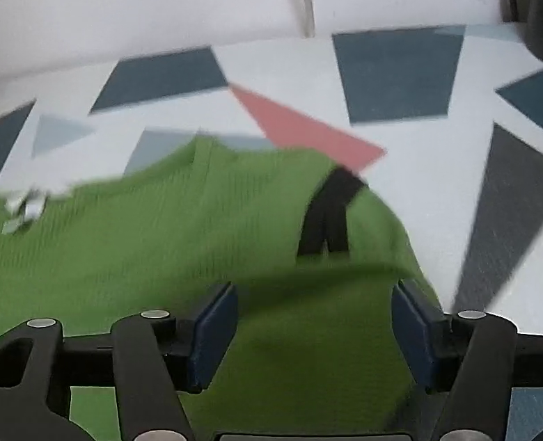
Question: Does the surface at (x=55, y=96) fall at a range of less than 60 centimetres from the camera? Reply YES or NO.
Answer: YES

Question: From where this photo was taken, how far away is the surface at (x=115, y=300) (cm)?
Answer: 24.7

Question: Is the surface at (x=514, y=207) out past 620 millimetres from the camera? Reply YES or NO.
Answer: NO

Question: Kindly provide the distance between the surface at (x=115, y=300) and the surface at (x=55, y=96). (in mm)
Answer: 237

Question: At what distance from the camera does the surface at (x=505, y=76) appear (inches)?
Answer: 13.1

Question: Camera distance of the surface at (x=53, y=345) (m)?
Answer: 0.085

